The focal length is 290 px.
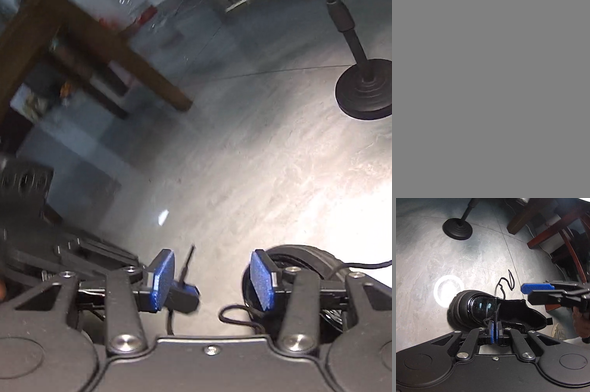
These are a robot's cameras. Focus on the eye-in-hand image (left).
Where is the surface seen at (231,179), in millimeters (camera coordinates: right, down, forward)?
(55, -24, 443)

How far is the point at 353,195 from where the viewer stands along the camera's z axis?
0.293 m

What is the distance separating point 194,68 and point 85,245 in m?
0.673

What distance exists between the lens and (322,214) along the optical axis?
12.19 inches

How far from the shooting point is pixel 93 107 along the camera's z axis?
1.448 meters

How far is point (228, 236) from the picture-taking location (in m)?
0.392

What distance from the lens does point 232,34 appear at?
2.412 ft

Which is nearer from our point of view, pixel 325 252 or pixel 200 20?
pixel 325 252

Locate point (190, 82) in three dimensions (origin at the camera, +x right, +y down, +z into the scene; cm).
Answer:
(-1.8, -30.3, 73.9)

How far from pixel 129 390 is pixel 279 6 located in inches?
33.63

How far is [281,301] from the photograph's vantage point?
0.085 m

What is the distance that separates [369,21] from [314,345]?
57.1cm

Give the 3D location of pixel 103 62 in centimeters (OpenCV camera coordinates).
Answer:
(-37.3, -52.0, 102.1)

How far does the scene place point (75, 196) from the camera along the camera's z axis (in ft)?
2.976

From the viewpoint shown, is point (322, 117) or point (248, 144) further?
point (248, 144)

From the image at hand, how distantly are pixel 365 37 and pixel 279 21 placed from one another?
0.280 meters

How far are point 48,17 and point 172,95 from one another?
331mm

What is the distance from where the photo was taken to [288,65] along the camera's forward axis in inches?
19.20

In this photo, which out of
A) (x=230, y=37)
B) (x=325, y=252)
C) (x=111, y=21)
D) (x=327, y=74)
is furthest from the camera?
(x=111, y=21)

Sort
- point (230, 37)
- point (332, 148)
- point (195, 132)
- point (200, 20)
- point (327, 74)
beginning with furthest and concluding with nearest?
point (200, 20)
point (230, 37)
point (195, 132)
point (327, 74)
point (332, 148)

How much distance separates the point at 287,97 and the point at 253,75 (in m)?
0.133

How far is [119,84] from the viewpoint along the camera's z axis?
3.621 feet
